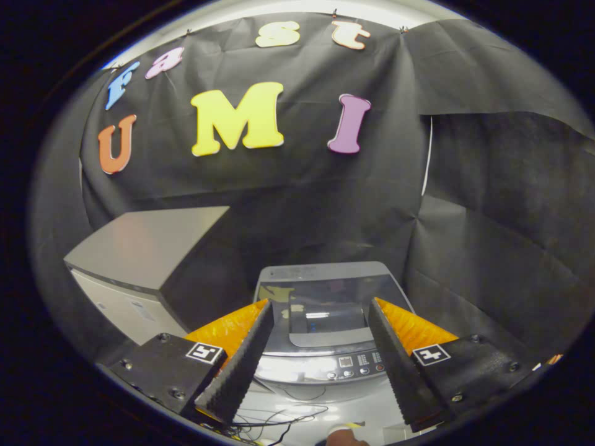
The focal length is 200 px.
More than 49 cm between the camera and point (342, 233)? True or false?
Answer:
True.
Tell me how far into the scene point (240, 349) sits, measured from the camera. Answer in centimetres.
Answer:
That's 8.1 cm.
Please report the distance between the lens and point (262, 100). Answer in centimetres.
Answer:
Point (262, 100) sits about 59.1 cm away.
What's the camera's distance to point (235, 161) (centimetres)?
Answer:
70.6 cm, roughly.
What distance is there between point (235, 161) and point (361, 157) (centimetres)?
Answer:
Approximately 49.5 cm.
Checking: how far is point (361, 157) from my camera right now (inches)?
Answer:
Approximately 29.2 in.
